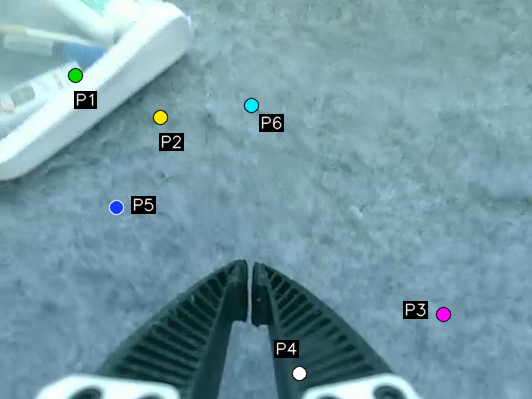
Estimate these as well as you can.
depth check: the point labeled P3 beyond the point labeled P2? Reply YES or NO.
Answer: NO
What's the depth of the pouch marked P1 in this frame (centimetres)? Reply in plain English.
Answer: The pouch marked P1 is at a depth of 17.9 cm.
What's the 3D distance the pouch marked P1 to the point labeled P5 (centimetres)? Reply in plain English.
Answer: The direct distance between the pouch marked P1 and the point labeled P5 works out to 6.7 cm.
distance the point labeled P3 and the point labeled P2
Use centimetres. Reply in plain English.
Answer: Measured point to point, the point labeled P3 and the point labeled P2 are 15.5 cm apart.
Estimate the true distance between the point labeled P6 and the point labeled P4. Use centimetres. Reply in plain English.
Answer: The estimated distance from the point labeled P4 to the point labeled P6 is 13.7 cm.
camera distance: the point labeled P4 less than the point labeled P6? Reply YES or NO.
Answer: YES
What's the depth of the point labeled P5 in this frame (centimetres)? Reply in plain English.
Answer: The point labeled P5 sits 16.9 cm from the camera.
